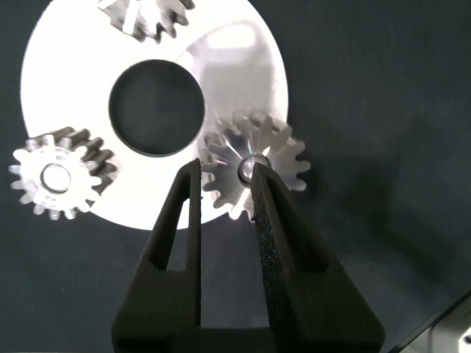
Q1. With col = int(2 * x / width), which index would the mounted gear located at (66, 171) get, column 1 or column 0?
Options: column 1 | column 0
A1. column 0

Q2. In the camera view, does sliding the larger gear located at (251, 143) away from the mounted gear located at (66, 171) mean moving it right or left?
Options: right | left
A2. right

